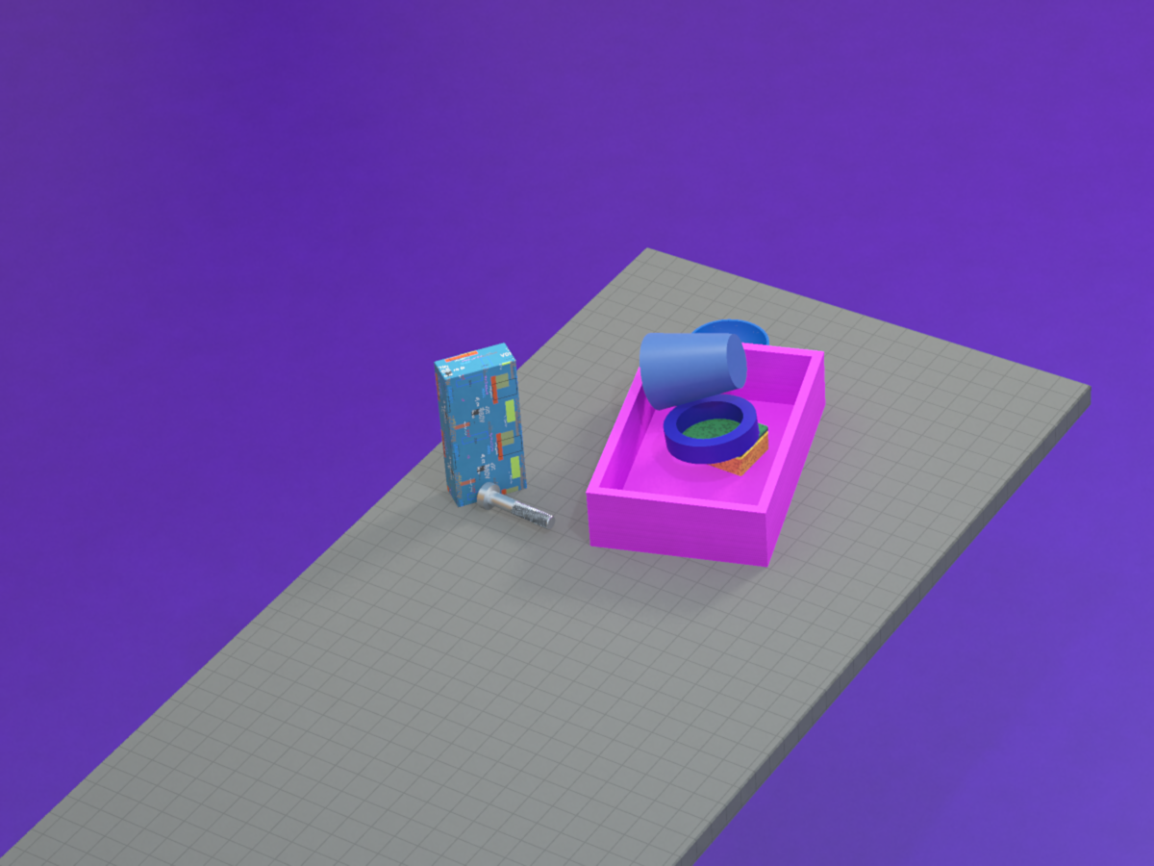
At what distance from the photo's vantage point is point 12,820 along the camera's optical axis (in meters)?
4.860

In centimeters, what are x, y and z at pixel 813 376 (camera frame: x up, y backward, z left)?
(6.3, -432.4, -26.6)

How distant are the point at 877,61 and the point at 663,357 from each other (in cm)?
200.8

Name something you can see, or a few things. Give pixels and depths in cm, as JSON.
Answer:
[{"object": "cup", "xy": [689, 367], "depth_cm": 426.4}, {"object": "bolt", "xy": [511, 505], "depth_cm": 425.9}]

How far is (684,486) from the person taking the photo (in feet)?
14.094

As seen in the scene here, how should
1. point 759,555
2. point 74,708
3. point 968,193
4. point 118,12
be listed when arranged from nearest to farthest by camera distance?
1. point 759,555
2. point 74,708
3. point 968,193
4. point 118,12

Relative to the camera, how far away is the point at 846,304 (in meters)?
5.644

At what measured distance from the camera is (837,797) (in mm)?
4799

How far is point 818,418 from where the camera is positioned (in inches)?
172.24

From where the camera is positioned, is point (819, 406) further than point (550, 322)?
No

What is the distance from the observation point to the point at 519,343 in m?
5.616

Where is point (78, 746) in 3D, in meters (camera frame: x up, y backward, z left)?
(-0.404, -4.966, 0.644)

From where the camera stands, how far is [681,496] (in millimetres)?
4282

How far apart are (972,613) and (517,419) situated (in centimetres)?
103.2

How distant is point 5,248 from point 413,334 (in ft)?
2.291

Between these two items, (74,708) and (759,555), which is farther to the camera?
(74,708)

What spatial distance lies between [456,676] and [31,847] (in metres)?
0.486

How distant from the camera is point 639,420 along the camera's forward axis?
434.4 centimetres
